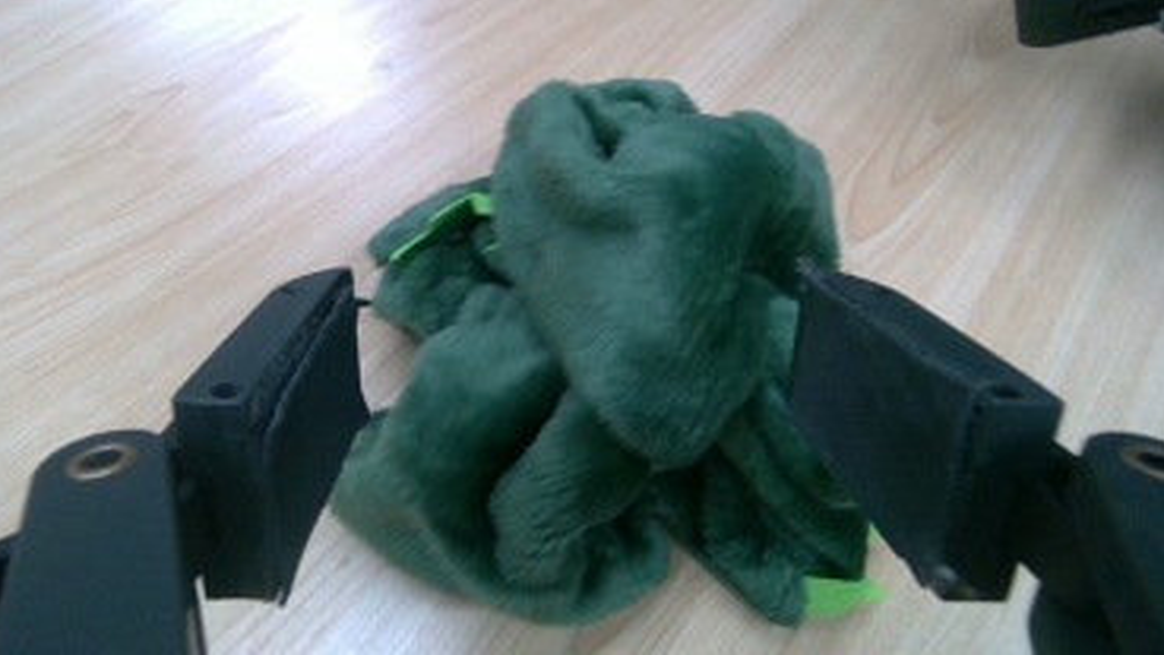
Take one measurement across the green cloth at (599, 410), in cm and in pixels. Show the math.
Real span ≈ 13.5 cm
Opposite edges: (599, 87), (599, 615)
Span in the image = 615 - 87 = 528 px
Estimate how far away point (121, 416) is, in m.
0.22
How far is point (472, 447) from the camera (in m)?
0.16
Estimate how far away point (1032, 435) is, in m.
0.07
